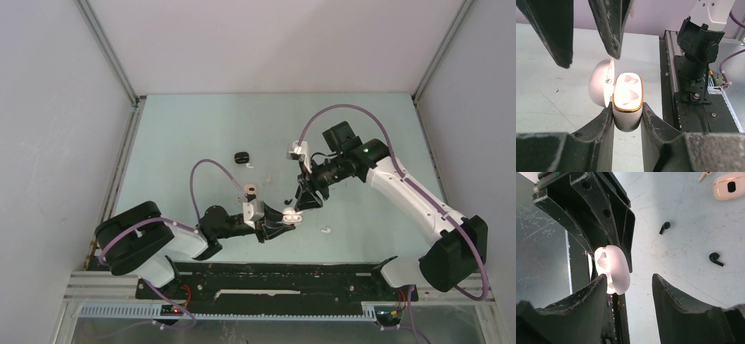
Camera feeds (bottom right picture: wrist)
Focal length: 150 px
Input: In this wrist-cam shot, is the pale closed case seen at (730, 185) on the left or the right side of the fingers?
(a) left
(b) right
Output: b
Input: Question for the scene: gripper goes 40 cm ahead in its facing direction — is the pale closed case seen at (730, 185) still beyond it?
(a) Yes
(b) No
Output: b
